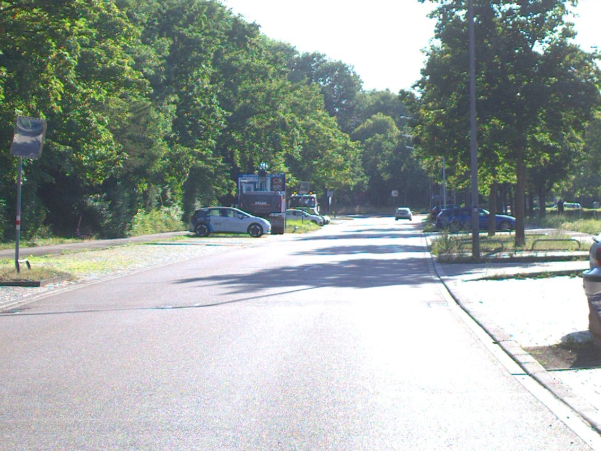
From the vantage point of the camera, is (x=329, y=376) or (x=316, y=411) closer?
(x=316, y=411)

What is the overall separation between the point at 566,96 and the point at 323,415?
45.1m

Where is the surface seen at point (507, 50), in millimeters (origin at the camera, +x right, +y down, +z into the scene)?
(6527, -5483, 57122)

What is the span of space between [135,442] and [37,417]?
5.79 ft

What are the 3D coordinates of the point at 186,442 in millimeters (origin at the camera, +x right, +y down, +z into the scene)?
(-748, 1417, 11989)

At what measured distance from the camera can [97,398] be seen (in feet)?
48.4

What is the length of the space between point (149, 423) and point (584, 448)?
3.14 metres

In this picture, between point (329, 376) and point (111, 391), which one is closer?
point (111, 391)

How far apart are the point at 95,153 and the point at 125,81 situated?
4.29 meters

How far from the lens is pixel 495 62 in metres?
57.3

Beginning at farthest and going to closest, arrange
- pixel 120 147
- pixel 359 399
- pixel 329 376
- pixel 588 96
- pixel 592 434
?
pixel 120 147
pixel 588 96
pixel 329 376
pixel 359 399
pixel 592 434

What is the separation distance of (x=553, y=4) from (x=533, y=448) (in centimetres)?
4673

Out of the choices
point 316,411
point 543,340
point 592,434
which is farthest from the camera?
point 543,340

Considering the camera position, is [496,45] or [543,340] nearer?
[543,340]

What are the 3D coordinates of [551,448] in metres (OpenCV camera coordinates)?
(1.62, 1.43, 11.71)

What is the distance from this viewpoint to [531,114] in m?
58.2

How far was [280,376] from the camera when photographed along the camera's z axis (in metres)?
16.7

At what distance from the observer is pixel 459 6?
60241 millimetres

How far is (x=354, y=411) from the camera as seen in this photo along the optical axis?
13.8 meters

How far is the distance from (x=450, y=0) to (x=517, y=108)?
15.7 feet

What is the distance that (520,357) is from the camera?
19063 mm

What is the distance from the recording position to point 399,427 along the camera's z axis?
42.3 ft

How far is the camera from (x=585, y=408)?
1412 centimetres
